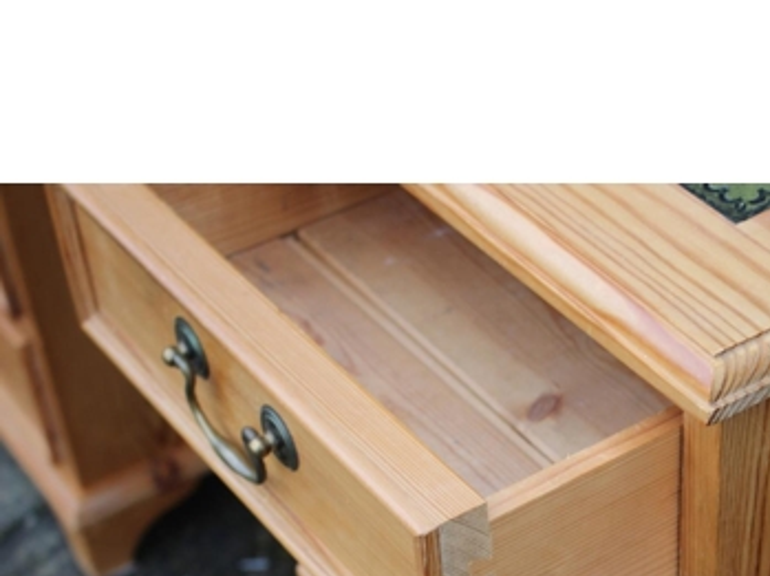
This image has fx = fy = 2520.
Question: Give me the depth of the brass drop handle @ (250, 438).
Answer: 1.32 m.

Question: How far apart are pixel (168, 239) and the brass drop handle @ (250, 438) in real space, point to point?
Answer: 0.13 m.

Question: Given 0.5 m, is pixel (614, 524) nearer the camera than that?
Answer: No.

